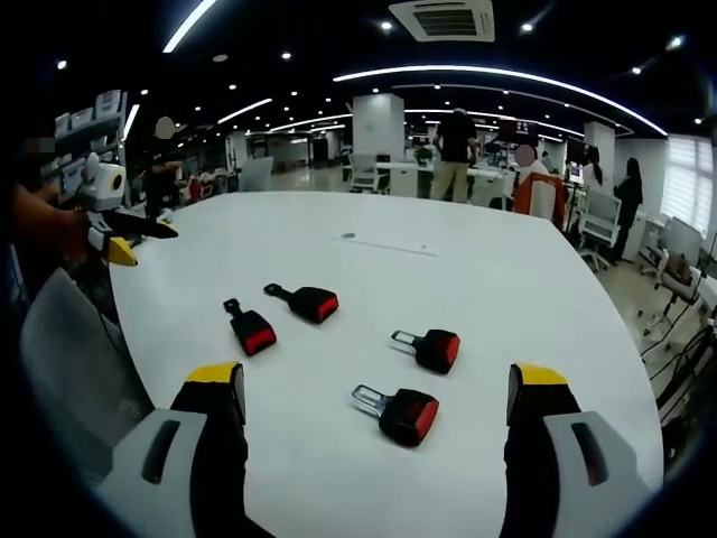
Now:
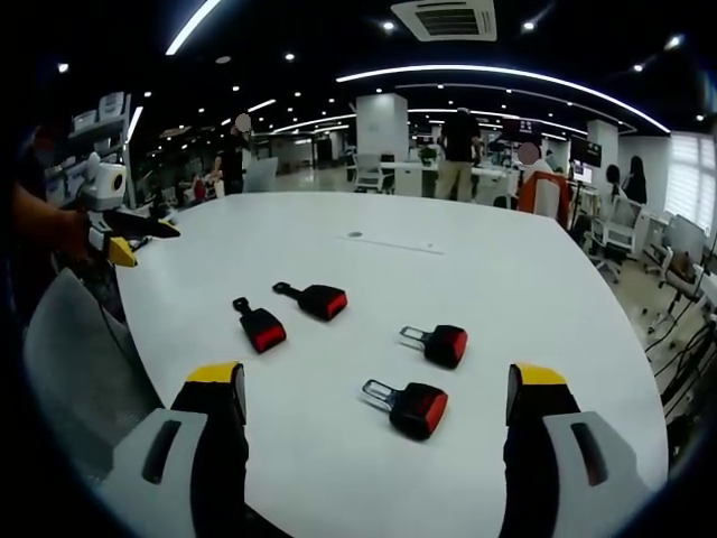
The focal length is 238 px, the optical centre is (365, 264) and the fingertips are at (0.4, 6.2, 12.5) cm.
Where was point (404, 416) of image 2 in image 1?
[395, 424]
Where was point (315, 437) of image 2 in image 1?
[305, 442]
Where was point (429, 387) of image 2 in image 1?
[420, 393]
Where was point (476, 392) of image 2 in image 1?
[469, 397]
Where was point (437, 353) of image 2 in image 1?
[428, 358]
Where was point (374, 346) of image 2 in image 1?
[365, 350]
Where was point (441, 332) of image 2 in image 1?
[433, 336]
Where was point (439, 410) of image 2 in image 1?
[430, 417]
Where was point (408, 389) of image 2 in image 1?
[398, 395]
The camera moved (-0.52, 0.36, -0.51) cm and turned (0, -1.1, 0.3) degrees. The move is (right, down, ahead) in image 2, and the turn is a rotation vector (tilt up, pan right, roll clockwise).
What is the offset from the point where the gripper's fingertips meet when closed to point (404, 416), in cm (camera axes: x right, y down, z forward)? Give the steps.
Match in image 1: (395, 424)
Lens distortion: too large to triangulate
Depth by eye ≈ 18.6 cm
Right of the camera ≈ 3.6 cm
Down from the camera ≈ 14.2 cm
Offset = (right, down, depth) - fingertips = (3.6, 14.2, 18.6) - (0.4, 6.2, 12.5) = (3.2, 8.0, 6.1) cm
Would closing now pinch that exact spot? no
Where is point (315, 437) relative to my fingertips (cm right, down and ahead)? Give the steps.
Match in image 1: (305, 442)
Lens distortion: too large to triangulate
Depth by eye ≈ 18.7 cm
Right of the camera ≈ -5.0 cm
Down from the camera ≈ 17.4 cm
Offset = (right, down, depth) - fingertips = (-5.0, 17.4, 18.7) - (0.4, 6.2, 12.5) = (-5.4, 11.2, 6.2) cm
Would closing now pinch that exact spot? no
